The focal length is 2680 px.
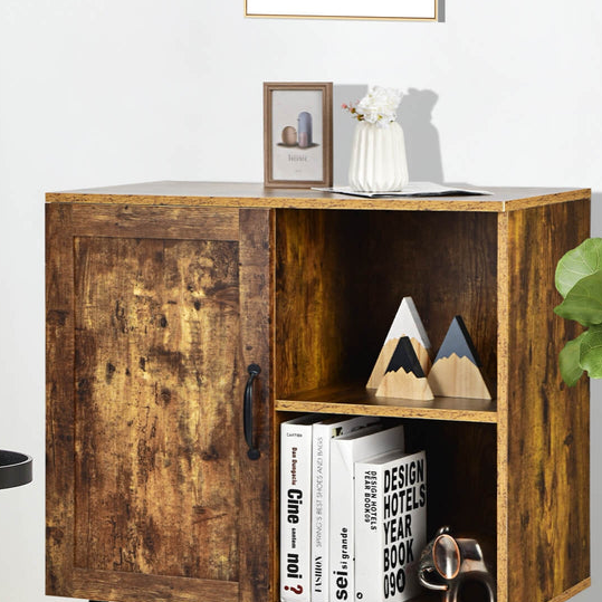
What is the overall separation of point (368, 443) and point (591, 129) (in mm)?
969

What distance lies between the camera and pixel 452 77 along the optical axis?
6225 mm

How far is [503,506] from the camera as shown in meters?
5.20

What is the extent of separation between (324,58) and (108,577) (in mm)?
1425

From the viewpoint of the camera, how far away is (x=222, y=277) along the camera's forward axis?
17.9 feet

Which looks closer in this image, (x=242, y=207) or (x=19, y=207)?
(x=242, y=207)

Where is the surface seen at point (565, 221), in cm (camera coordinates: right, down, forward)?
(57, -17, 575)

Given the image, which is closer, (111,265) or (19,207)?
(111,265)

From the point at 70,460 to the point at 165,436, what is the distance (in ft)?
0.85

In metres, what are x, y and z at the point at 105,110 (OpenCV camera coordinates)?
(-0.49, -0.48, 6.76)

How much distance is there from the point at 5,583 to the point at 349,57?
177 centimetres

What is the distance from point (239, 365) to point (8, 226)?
1652 mm

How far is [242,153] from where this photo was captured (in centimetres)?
656

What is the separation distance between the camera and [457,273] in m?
6.11

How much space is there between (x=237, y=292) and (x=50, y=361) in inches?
20.9

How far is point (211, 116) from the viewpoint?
21.7 ft

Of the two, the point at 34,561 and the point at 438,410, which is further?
the point at 34,561

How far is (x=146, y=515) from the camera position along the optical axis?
565 centimetres

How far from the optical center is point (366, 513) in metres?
5.45

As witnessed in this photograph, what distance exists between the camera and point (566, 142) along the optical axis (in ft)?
19.9

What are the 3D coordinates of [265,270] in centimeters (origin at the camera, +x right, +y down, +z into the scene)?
(-7, -6, 539)
